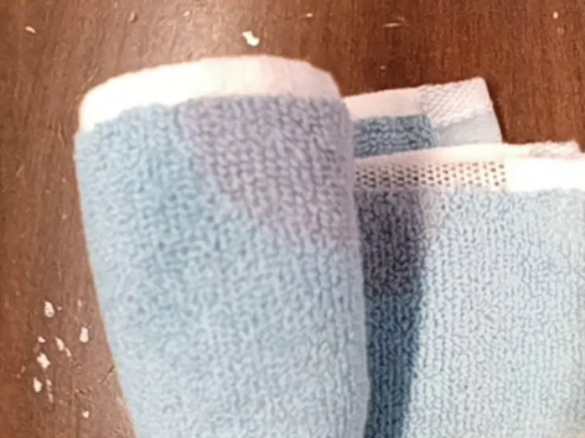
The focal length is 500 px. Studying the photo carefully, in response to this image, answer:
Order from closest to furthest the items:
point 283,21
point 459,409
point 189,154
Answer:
1. point 189,154
2. point 459,409
3. point 283,21

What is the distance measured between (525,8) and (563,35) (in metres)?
0.011

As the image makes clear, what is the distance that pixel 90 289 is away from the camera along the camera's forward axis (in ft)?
0.392

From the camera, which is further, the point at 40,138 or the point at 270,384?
the point at 40,138

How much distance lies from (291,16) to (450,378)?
88 mm

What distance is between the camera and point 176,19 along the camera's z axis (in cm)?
11.9

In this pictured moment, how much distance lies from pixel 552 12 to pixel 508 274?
6.5cm

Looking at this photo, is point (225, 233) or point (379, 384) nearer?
point (225, 233)

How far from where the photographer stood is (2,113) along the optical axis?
12.9 cm

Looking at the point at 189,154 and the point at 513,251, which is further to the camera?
the point at 513,251

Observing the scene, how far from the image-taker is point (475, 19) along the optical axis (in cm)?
10.5

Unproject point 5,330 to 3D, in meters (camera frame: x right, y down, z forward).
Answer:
(-0.083, 0.031, 0.125)

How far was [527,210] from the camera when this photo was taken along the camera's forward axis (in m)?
0.087

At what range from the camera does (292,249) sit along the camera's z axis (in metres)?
0.068

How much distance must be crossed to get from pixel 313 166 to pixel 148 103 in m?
0.024

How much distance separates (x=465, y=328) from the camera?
8.9 cm

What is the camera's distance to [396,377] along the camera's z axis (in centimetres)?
9.0

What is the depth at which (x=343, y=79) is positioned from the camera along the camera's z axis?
4.34 inches

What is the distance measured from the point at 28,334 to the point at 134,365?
0.245 feet

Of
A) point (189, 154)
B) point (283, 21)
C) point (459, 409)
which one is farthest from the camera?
point (283, 21)

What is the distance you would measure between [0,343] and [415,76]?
13.3 cm

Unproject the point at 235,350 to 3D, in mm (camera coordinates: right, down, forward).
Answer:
(-8, 18, 67)

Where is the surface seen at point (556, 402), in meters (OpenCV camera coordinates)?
(0.052, 0.034, 0.083)
